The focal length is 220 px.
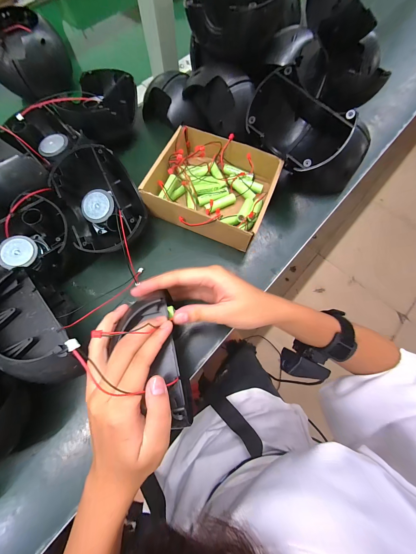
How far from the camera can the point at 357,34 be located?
0.349 metres

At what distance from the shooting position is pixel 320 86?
365 millimetres

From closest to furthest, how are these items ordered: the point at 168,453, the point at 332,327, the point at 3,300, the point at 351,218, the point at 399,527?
the point at 399,527, the point at 3,300, the point at 332,327, the point at 168,453, the point at 351,218

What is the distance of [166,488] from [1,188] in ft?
1.758

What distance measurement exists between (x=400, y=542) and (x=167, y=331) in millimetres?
220

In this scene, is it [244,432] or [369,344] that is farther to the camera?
[244,432]

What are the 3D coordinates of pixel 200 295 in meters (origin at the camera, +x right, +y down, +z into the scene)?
(-0.010, 0.023, 0.272)

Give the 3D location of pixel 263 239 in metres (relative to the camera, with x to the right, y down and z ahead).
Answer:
(0.083, -0.056, 0.329)

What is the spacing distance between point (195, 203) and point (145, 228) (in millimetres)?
84

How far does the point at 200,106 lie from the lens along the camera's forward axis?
34.2cm

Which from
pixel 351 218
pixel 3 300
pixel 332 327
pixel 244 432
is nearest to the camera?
pixel 3 300

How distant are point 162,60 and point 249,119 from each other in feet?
0.809

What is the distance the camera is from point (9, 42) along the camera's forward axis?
36.5 centimetres

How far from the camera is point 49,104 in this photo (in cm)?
31.9

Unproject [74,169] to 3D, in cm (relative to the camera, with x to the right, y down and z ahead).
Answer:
(-18.0, -14.6, 29.8)

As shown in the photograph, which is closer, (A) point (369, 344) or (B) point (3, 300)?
(B) point (3, 300)

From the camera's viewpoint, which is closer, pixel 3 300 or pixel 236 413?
pixel 3 300

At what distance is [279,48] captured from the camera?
309 millimetres

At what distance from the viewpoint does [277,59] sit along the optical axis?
1.033ft

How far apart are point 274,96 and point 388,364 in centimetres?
39.1

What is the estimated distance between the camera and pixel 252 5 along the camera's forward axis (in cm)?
25.8

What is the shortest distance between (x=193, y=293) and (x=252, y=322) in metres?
0.082

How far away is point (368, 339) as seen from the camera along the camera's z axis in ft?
0.990
